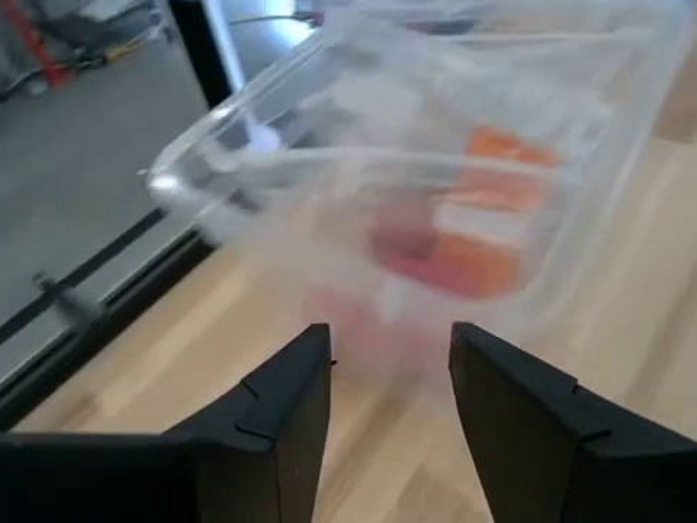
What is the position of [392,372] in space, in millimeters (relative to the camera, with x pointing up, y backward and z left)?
(-73, -307, -29)

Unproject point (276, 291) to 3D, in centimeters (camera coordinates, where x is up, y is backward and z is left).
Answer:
(-2.3, -36.7, 5.6)

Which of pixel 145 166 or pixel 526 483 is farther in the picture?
pixel 145 166

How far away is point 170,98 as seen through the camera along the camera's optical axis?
2.368 m

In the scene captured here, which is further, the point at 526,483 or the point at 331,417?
the point at 331,417

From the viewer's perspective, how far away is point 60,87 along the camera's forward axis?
2626 mm

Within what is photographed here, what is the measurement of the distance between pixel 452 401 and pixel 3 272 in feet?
6.311

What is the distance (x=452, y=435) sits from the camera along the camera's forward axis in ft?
0.909

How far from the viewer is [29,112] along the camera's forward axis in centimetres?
248.2

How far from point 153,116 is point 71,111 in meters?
0.525

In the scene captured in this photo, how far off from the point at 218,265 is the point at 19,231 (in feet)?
6.109

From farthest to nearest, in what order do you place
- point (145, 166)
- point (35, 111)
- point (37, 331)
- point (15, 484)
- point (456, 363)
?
point (35, 111) → point (145, 166) → point (37, 331) → point (456, 363) → point (15, 484)

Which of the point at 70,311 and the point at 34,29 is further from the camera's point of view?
the point at 34,29

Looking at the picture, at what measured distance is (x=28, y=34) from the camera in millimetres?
2626

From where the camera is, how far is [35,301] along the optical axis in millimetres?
1564

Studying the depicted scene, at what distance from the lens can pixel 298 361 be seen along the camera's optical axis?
84 millimetres

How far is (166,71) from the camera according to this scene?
101.42 inches

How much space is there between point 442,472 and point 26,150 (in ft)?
8.580

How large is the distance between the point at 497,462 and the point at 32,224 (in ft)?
7.187

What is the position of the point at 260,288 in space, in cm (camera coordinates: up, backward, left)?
(-2.1, -37.2, 7.0)

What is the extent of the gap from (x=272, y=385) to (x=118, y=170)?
7.230ft

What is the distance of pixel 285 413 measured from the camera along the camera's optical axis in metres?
0.065

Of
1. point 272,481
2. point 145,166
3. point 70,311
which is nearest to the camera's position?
point 272,481
